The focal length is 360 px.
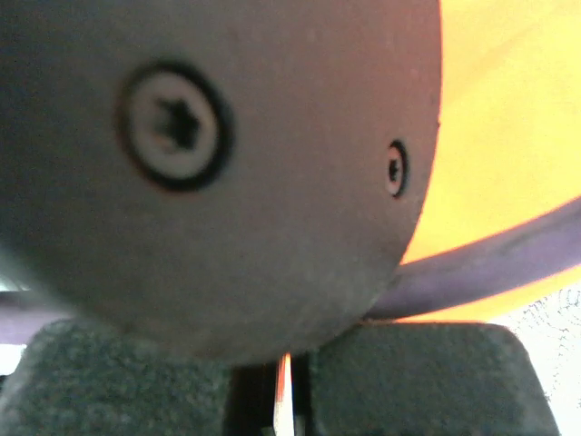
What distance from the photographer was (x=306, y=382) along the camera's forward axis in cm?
4.7

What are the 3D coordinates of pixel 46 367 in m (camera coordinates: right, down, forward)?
(-0.022, 0.014, 0.032)

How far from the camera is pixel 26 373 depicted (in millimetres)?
32

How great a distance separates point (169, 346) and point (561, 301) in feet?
0.923

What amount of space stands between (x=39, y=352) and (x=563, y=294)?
290mm

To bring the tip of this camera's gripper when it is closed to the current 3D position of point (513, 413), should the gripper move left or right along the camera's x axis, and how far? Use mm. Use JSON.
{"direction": "right", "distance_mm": 20}

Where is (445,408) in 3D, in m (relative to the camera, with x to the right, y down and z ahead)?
(0.013, 0.016, 0.030)

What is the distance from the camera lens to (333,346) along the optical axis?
0.113ft

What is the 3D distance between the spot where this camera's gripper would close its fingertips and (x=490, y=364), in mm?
119

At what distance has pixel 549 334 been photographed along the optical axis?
0.779 feet

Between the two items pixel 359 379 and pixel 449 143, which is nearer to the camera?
pixel 359 379

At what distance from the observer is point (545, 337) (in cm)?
23.8

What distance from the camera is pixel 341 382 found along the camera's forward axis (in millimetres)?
31

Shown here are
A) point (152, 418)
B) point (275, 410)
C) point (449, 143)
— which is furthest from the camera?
point (449, 143)

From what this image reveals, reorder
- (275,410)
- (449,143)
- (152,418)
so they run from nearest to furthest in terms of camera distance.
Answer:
(152,418)
(275,410)
(449,143)

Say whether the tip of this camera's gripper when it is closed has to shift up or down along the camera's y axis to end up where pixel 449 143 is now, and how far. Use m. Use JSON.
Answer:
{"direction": "up", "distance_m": 0.062}

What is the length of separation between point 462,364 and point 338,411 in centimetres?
1.2

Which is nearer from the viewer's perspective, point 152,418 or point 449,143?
point 152,418

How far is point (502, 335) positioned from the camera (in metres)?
0.034

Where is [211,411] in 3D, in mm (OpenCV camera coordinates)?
(-7, 17, 31)

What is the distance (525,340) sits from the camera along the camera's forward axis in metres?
0.240

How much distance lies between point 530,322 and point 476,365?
25.9cm

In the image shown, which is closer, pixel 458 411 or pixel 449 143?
pixel 458 411

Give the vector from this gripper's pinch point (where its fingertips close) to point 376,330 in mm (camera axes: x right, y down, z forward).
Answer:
(10, -8, -115)

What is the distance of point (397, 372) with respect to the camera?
32 millimetres
